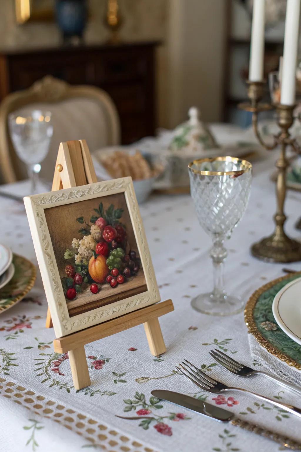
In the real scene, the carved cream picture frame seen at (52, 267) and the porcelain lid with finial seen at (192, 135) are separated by 27 in, point to point.
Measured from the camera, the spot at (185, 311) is 35 in away.
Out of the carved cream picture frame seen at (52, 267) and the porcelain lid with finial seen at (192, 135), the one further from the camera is the porcelain lid with finial.
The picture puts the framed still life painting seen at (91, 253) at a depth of 30 in.
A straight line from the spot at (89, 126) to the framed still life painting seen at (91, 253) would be 44 in long.
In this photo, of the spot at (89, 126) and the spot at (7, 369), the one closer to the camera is the spot at (7, 369).
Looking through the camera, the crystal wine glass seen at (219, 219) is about 34 in away.
